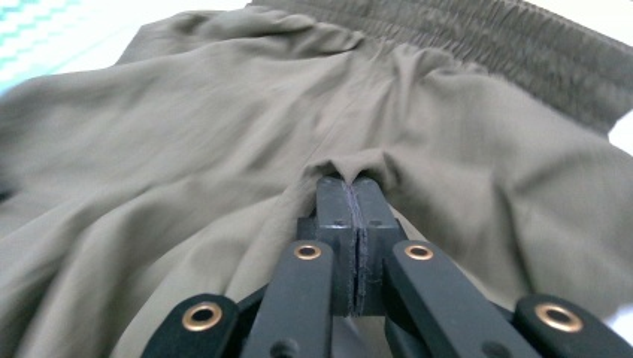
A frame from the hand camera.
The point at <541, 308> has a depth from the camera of 56 mm.
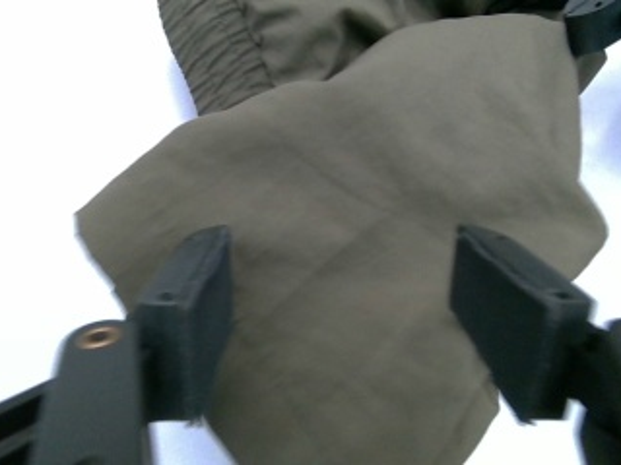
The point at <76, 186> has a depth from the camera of 209 mm.
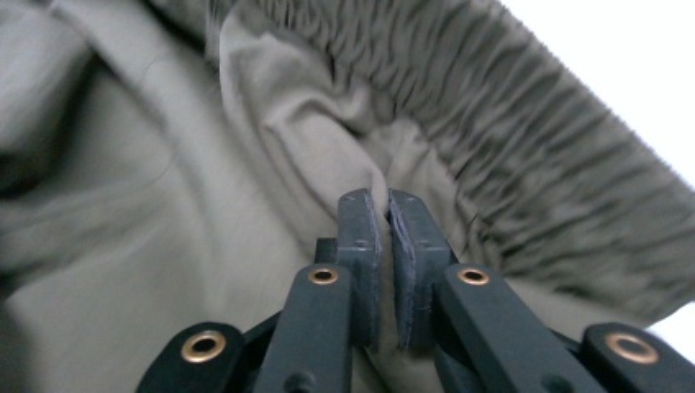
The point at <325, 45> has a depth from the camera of 134 mm.
